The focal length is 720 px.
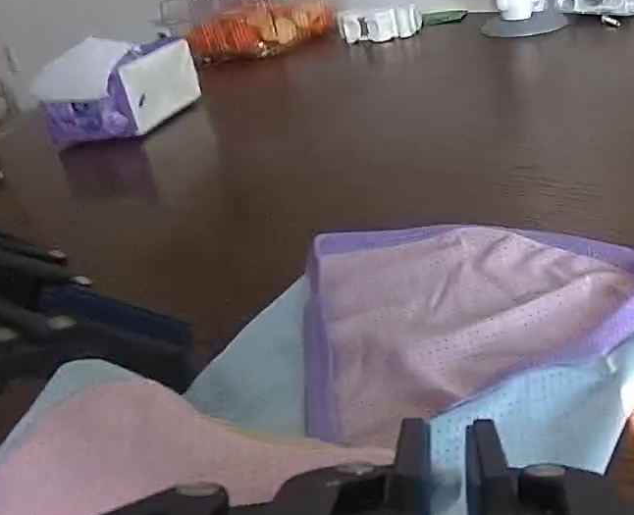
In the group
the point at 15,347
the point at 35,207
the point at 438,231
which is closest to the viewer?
the point at 15,347

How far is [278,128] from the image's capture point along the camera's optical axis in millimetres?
566

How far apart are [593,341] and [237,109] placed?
46.3 centimetres

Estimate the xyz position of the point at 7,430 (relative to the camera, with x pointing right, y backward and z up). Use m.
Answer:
(-0.145, -0.311, -0.077)

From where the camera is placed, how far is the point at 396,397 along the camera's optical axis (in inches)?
10.09

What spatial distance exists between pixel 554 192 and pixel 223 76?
511 millimetres

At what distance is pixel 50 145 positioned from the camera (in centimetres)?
74.8

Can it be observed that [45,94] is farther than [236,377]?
Yes

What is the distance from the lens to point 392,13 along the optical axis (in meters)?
0.72

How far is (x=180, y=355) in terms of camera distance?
0.28 m

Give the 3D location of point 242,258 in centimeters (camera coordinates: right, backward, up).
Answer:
(-3.9, -38.7, -0.1)

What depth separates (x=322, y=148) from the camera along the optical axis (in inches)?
19.67

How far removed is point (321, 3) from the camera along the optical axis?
0.84 metres

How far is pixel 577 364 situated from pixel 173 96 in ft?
1.74

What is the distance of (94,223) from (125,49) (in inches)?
8.43

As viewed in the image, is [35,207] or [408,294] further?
[35,207]

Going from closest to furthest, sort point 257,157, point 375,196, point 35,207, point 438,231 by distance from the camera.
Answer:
point 438,231 → point 375,196 → point 257,157 → point 35,207

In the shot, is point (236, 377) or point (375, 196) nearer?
point (236, 377)

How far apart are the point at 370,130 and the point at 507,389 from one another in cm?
30.2

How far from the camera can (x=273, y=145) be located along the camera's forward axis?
53.1 centimetres

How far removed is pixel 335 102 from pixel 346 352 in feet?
1.10

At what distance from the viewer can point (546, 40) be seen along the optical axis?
0.60 meters

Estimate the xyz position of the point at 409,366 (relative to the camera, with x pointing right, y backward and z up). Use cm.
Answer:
(3.4, -26.8, -4.0)
